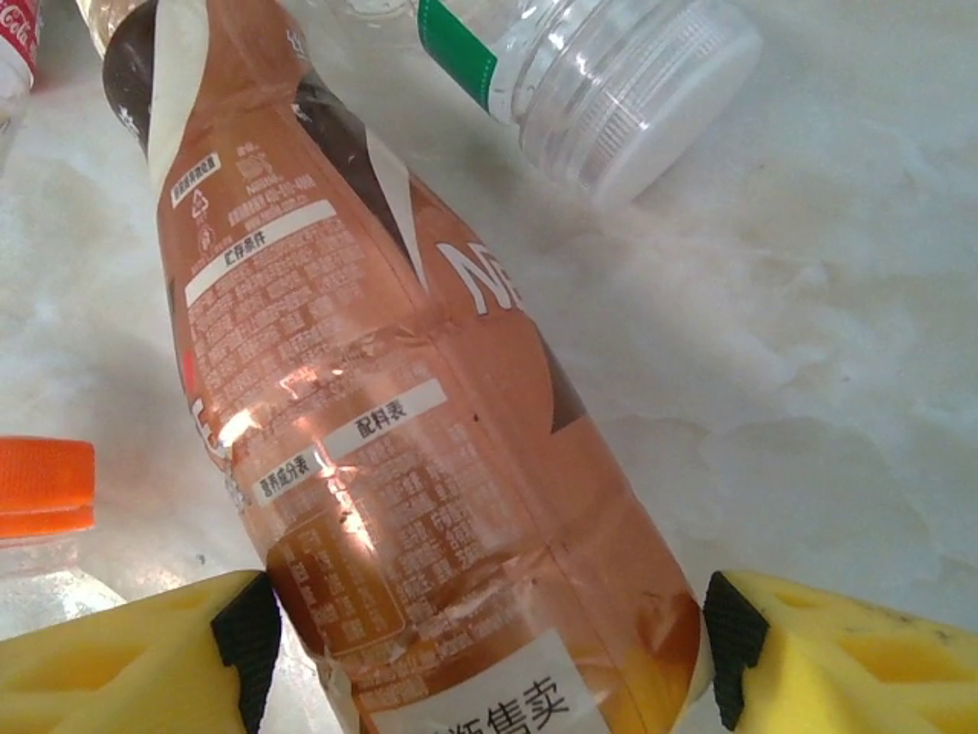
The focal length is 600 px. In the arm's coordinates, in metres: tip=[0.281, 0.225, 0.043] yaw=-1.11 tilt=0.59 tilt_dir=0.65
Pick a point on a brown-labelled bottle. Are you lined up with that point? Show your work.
Brown-labelled bottle: pixel (402, 457)
Spot straight below the gripper: (493, 600)
Error right in the image ~ -0.009 m
Error up in the image ~ 0.022 m
Image right, in the arm's axes = (cos(yaw), sin(yaw)) = (cos(-1.11), sin(-1.11)) = (0.445, -0.896)
Image up, in the arm's axes = (-sin(yaw), cos(yaw)) = (0.896, 0.445)
Move = error right * image right + error up * image up = -0.009 * (0.445, -0.896) + 0.022 * (0.896, 0.445) = (0.016, 0.018) m
Target = tip + move = (0.281, 0.225) + (0.016, 0.018) = (0.297, 0.243) m
Length of the move = sqrt(0.016**2 + 0.018**2) = 0.024 m
Lined up (within 0.02 m)? 0.024 >= 0.02, so no
